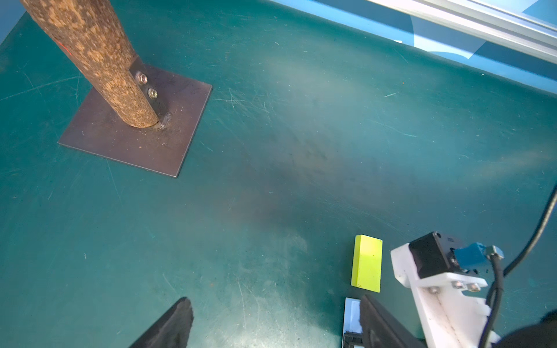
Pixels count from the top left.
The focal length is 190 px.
In the actual world, the surface at <116, 192> is how far from the surface at <376, 177>?
34.0cm

Could you figure out which of the surface at <200, 270> and the surface at <376, 177> is farther away?
the surface at <376, 177>

Length of the straight line joining the surface at <200, 270> and the surface at <307, 319>?
13.3cm

I'd like to know the distance between the surface at <117, 217> and the surface at <315, 82>.
32.6cm

Give me the range from the camera to the surface at <315, 82>.
31.8cm

